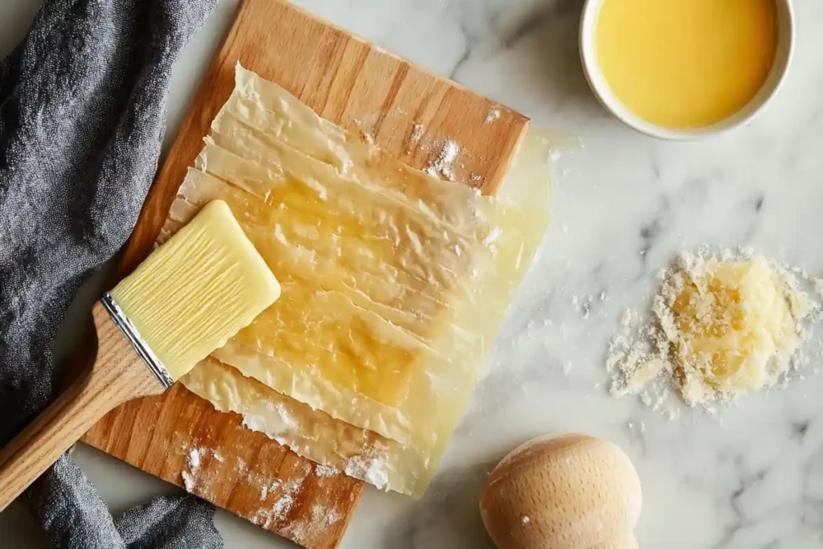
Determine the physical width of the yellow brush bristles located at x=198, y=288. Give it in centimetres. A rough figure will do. 5 centimetres
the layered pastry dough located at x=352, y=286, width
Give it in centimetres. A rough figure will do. 19 centimetres
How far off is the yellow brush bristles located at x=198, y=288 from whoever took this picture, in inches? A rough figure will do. 21 inches
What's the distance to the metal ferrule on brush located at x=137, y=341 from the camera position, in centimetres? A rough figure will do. 53 centimetres
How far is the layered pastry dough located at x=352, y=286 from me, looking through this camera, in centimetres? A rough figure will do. 55 centimetres
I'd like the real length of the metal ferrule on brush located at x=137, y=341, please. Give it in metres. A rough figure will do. 0.05 metres
